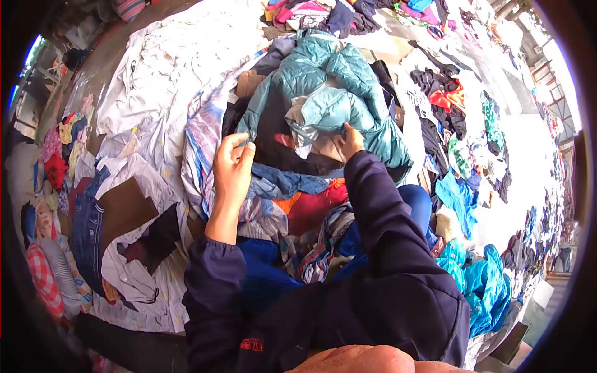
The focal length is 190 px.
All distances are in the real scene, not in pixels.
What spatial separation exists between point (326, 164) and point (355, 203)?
0.393m

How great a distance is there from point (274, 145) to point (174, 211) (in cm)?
70.2

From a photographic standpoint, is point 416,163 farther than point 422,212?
Yes

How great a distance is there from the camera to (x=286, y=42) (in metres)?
0.839

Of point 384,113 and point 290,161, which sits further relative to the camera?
point 290,161

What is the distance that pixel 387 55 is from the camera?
3.422ft

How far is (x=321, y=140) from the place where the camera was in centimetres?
74.8

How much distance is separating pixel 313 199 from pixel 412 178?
0.571 m

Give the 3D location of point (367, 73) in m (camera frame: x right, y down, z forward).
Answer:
(0.310, -0.440, 0.685)

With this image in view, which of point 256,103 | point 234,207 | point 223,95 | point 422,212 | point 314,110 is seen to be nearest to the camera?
point 234,207

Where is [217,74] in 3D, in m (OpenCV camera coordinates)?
(-0.471, -0.627, 0.972)

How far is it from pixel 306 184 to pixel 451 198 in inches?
34.79

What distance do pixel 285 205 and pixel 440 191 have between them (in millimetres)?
863

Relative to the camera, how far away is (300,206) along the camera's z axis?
0.849m

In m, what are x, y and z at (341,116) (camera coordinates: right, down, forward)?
(0.155, -0.201, 0.600)

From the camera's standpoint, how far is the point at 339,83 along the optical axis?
647 millimetres

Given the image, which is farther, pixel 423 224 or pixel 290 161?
pixel 290 161

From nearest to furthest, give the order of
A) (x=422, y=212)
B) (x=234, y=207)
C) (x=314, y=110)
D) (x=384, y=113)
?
(x=234, y=207) → (x=422, y=212) → (x=314, y=110) → (x=384, y=113)

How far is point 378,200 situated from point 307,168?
0.442m

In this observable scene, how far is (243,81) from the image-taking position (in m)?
0.866

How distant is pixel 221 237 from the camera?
310 millimetres

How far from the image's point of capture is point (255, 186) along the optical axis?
2.448 ft

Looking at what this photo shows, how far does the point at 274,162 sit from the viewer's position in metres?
0.782
